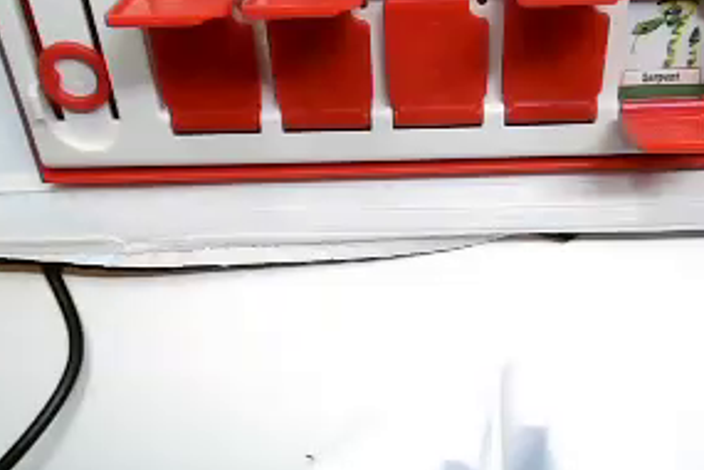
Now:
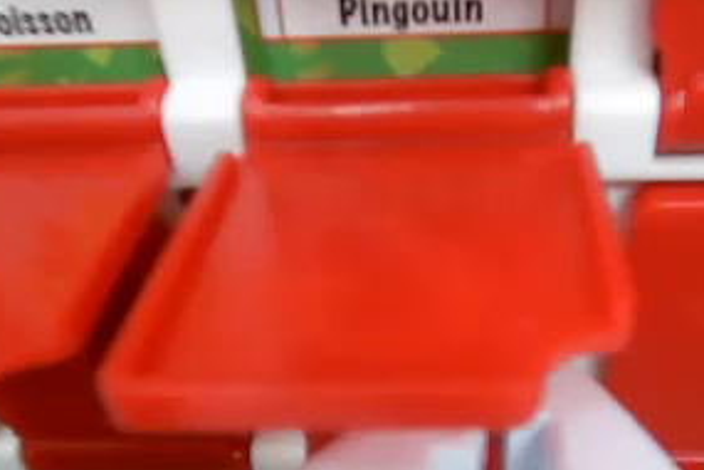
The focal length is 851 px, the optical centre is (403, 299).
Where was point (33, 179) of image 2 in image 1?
out of view
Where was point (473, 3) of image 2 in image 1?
out of view
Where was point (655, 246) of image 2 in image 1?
[392, 17]
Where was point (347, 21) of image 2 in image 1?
out of view
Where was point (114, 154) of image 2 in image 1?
out of view
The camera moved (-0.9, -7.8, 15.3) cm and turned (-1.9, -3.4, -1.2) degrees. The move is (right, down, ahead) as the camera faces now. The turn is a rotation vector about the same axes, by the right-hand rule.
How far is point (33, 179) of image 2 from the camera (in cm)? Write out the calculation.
Match in image 1: out of view, so can't triangulate
Estimated depth ≈ 6.5 cm
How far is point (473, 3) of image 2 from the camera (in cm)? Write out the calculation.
Match in image 1: out of view, so can't triangulate
Estimated depth ≈ 6.6 cm
